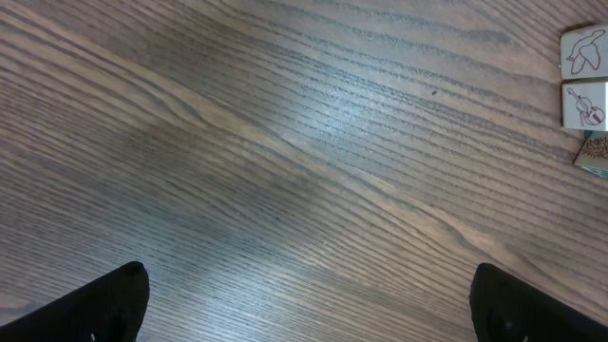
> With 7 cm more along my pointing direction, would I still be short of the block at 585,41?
Yes
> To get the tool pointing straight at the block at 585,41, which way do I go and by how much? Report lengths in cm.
17.0 cm to the right, 6.2 cm up
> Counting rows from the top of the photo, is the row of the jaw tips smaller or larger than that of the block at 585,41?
Larger
